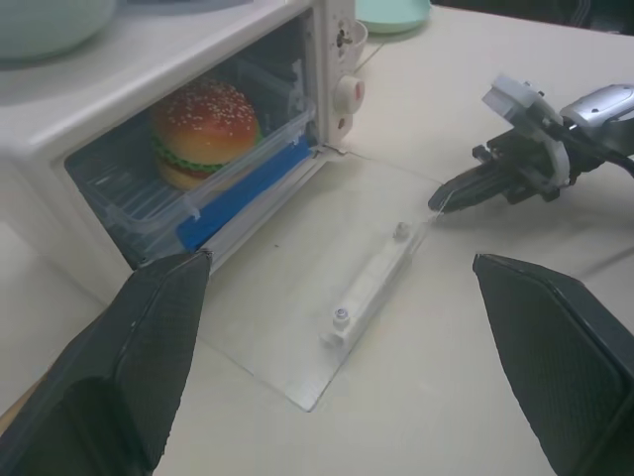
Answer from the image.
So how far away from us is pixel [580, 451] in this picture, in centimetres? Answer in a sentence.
The distance between the lens and pixel [580, 451] is 6.4 cm.
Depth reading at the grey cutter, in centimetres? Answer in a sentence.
The camera can't see the grey cutter from here.
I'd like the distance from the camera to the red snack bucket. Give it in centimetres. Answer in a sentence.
I don't see any red snack bucket in this image.
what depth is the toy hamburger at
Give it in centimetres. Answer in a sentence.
The z-distance from the camera to the toy hamburger is 28.8 cm.
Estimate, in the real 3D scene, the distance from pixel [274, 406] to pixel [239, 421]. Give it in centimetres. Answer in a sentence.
The actual distance between pixel [274, 406] and pixel [239, 421] is close to 2.5 cm.
